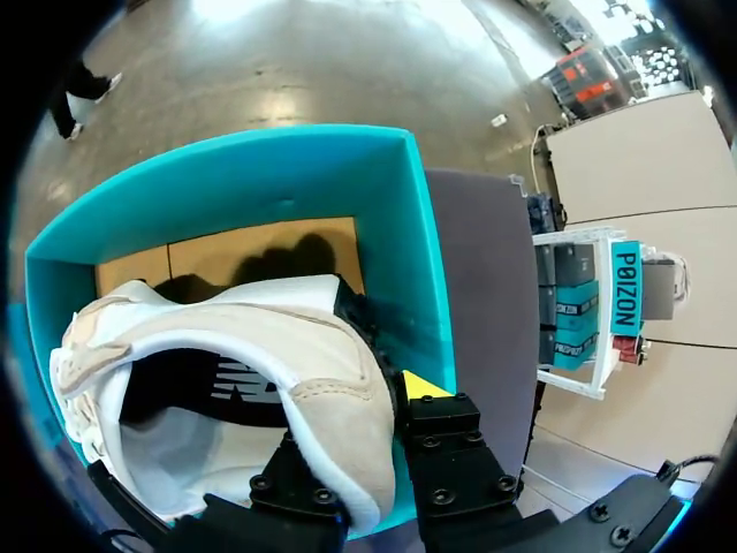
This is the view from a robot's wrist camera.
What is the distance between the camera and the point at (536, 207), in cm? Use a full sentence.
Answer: The distance from the camera to the point at (536, 207) is 112.1 centimetres.
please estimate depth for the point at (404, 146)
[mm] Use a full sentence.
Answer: In camera coordinates, the point at (404, 146) has a depth of 128 millimetres.
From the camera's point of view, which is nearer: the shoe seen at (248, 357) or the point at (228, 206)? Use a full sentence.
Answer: When the shoe seen at (248, 357) and the point at (228, 206) are compared by distance to the camera, the closer is the shoe seen at (248, 357).
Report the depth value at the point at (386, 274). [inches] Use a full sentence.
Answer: The point at (386, 274) has a depth from the camera of 7.7 inches.
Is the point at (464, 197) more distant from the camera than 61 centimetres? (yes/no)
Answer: No
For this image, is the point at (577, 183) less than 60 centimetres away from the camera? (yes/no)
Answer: No
